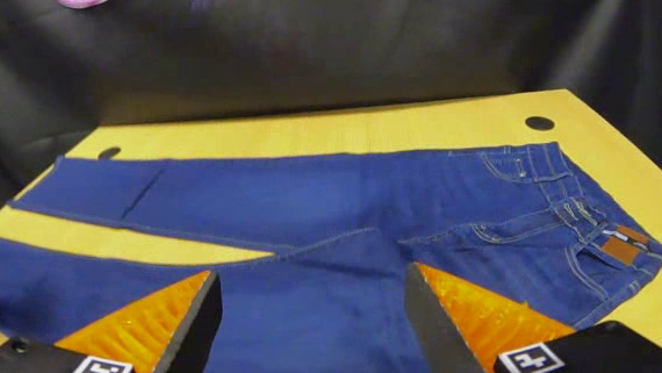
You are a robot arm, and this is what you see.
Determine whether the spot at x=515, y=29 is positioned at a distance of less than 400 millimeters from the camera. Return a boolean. False
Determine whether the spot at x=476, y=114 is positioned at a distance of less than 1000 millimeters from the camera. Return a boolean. True
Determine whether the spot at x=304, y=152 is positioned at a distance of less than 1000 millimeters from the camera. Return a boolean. True
